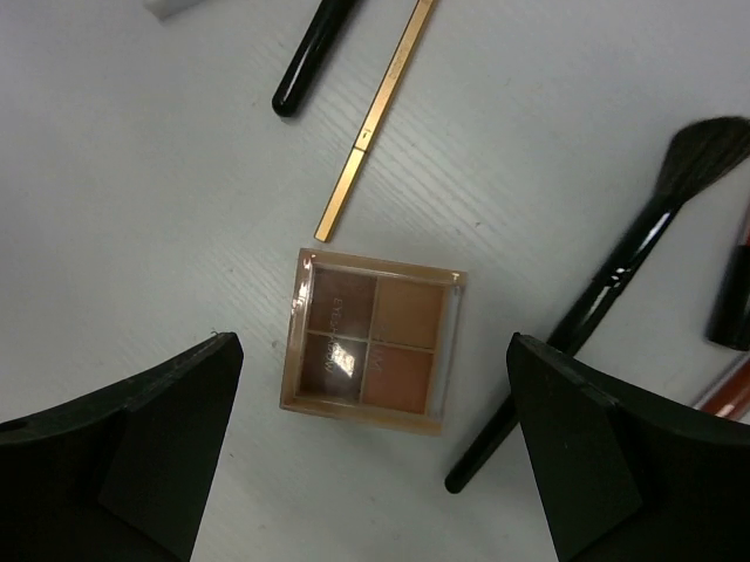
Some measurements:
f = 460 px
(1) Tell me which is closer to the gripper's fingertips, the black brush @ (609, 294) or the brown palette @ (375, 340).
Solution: The brown palette.
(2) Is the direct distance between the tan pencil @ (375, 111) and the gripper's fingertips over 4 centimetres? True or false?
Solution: True.
